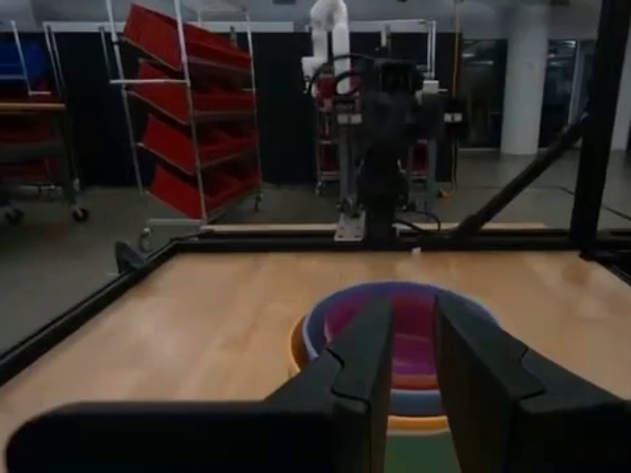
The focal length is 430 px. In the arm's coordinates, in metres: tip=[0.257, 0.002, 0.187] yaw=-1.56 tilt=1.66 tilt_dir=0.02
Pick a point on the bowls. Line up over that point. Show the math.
Bowls: pixel (325, 319)
Going straight down, the gripper lands: below the picture
Gap right in the picture ≈ -0.053 m
Gap up in the picture ≈ 0.206 m
Picture right, in the arm's axes = (cos(yaw), sin(yaw)) = (cos(-1.56), sin(-1.56)) = (0.011, -1.000)
Picture up, in the arm's axes = (-sin(yaw), cos(yaw)) = (1.000, 0.011)
Move = gap right · picture right + gap up · picture up = -0.053 · (0.011, -1.000) + 0.206 · (1.000, 0.011) = (0.205, 0.055) m
New position = tip + move = (0.257, 0.002) + (0.205, 0.055) = (0.462, 0.057) m
Distance to move = √(0.205² + 0.055²) = 0.212 m
Lined up before the move (within 0.02 m)? 0.212 ≥ 0.02, so no
